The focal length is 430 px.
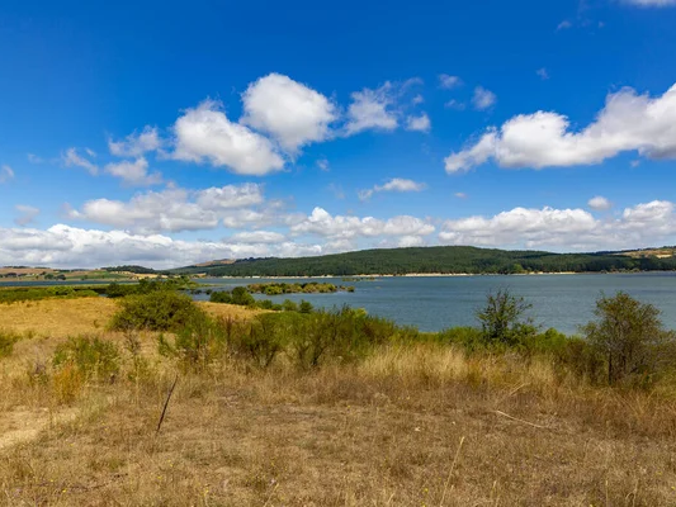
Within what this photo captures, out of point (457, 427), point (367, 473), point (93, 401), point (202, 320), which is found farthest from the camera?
point (202, 320)

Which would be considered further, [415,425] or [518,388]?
[518,388]

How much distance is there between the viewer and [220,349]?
10.3 m

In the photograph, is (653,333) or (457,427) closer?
(457,427)

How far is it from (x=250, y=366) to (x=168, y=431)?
3.94 meters

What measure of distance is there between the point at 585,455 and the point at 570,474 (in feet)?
2.04

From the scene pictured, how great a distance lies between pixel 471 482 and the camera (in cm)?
433

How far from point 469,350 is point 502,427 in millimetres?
6983

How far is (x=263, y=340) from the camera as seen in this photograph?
34.6ft

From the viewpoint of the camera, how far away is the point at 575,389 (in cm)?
800

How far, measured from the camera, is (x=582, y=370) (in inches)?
380

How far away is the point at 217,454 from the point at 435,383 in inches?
180

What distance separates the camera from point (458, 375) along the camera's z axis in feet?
28.2

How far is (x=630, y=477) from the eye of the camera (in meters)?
4.35

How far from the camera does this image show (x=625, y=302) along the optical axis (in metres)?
9.44

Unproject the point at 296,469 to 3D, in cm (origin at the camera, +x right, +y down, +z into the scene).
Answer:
(-45, 232, 459)

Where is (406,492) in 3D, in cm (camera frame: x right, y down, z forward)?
(65, 229, 408)

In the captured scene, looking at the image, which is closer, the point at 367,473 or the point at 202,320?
the point at 367,473

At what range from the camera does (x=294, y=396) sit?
7.63 m

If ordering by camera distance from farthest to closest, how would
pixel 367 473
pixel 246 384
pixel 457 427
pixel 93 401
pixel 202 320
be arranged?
pixel 202 320
pixel 246 384
pixel 93 401
pixel 457 427
pixel 367 473

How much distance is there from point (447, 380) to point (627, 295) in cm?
483

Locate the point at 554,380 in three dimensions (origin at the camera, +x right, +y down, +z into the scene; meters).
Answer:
(4.33, 2.55, 8.49)

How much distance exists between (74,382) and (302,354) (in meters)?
4.73
